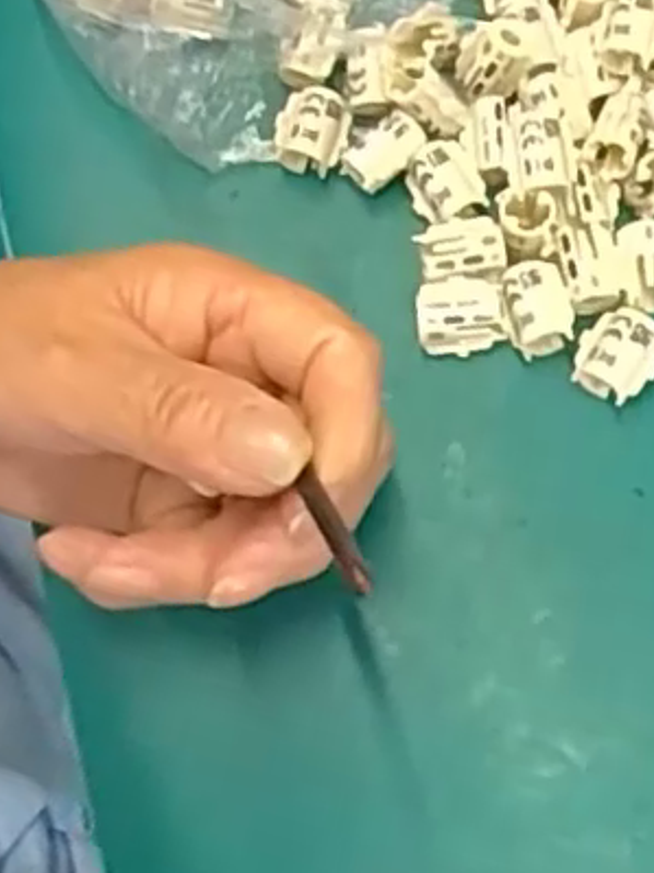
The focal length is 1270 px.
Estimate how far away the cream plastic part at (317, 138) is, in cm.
35.3
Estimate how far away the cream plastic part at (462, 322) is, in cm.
33.0
